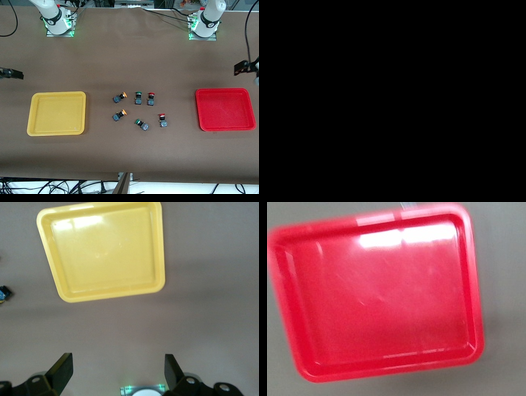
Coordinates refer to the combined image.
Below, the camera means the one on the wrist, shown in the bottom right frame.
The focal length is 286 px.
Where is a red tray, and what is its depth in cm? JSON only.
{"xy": [375, 292], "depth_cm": 49.6}
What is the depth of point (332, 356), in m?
0.530
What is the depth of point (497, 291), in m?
0.497
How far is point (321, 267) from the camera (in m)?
0.483
